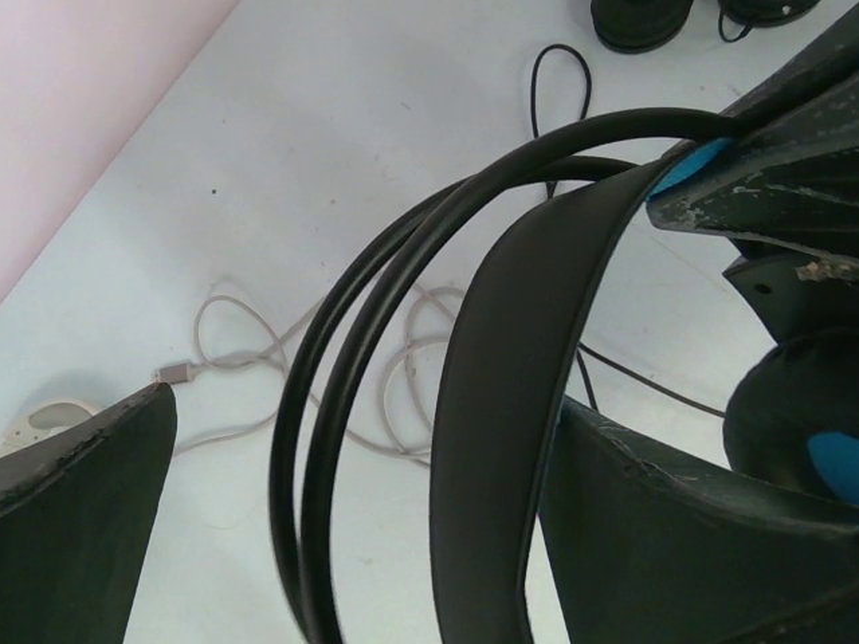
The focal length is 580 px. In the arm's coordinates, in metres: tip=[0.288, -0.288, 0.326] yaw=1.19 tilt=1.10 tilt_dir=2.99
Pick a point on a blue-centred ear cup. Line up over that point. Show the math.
Blue-centred ear cup: pixel (823, 408)
Spot straight below the gripper: (517, 411)
Gap right in the picture ≈ 0.116 m
Gap up in the picture ≈ -0.004 m
Picture right, in the arm's axes = (cos(yaw), sin(yaw)) = (cos(1.19), sin(1.19)) = (0.372, 0.928)
Picture up, in the arm's axes = (-sin(yaw), cos(yaw)) = (-0.928, 0.372)
Move = gap right × picture right + gap up × picture up = 0.116 × (0.372, 0.928) + (-0.004) × (-0.928, 0.372) = (0.047, 0.106) m
Goal = tip + move = (0.288, -0.288) + (0.047, 0.106) = (0.335, -0.182) m
Length of the move = √(0.047² + 0.106²) = 0.116 m
Already lined up (within 0.02 m)? 0.116 ≥ 0.02, so no
